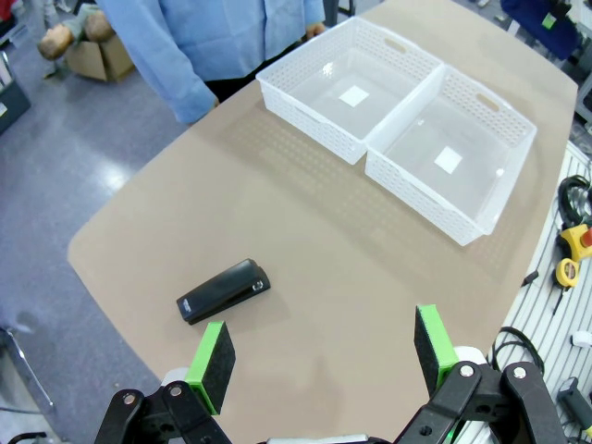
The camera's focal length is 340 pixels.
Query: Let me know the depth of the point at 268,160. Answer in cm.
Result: Roughly 52.7 centimetres
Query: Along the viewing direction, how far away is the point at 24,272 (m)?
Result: Roughly 1.404 metres
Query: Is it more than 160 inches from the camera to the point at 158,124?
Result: Nope
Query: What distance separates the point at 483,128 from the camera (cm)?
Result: Roughly 57.2 centimetres
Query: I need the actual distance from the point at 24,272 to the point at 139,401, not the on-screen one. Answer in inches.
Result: Roughly 77.2 inches
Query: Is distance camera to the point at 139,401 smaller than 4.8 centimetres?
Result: Nope
